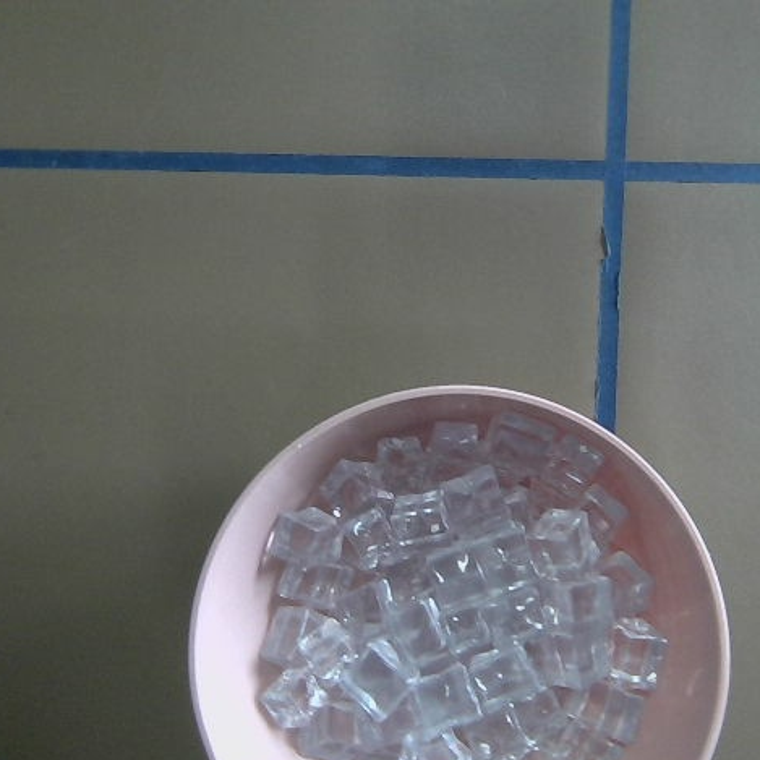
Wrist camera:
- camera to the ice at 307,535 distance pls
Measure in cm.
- ~32.6 cm
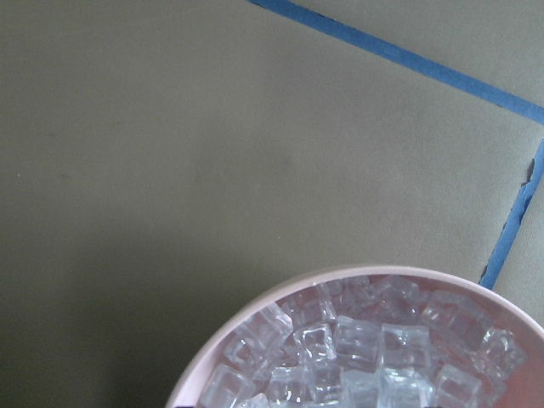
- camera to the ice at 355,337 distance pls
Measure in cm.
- ~21.9 cm
